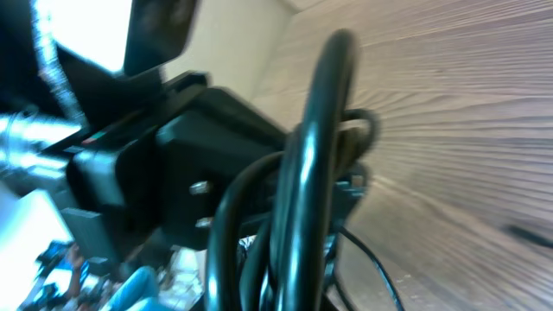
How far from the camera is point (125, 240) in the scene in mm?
109

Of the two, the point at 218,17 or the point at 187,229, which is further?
the point at 218,17

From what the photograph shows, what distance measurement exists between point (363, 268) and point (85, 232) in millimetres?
311

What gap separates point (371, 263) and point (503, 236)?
0.447 ft

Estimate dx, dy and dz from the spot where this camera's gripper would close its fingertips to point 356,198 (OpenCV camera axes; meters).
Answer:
(0.033, -0.017, 0.019)

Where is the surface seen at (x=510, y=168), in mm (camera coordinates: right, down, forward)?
(210, 13, 247)

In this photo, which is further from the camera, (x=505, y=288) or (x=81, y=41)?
(x=505, y=288)

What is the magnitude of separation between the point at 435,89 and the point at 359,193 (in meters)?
0.297

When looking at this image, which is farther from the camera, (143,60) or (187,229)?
(187,229)

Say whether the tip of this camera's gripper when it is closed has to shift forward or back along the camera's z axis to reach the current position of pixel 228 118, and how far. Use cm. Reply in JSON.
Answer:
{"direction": "forward", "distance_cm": 2.7}

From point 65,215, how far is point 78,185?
0.014m

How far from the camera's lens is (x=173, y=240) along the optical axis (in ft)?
0.414

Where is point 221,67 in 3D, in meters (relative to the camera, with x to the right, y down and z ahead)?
(-0.165, -0.272, 0.881)

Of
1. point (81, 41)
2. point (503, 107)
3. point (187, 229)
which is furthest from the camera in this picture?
point (503, 107)

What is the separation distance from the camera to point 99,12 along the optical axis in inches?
3.32

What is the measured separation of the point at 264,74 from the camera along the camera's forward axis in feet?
3.003

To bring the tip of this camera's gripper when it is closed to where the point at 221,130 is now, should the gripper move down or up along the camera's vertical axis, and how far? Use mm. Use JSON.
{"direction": "up", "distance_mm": 44}

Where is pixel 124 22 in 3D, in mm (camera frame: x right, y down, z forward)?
(-45, -39, 83)

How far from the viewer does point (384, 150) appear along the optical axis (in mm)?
375

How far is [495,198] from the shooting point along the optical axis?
9.75 inches

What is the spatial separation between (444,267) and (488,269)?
36 millimetres

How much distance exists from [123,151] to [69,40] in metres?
0.043

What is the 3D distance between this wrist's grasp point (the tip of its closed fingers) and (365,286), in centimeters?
27.7

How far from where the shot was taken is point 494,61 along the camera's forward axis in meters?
0.293

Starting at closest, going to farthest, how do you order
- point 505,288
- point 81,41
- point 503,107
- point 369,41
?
1. point 81,41
2. point 505,288
3. point 503,107
4. point 369,41

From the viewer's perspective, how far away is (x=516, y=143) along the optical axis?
0.819ft

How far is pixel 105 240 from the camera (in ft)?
0.333
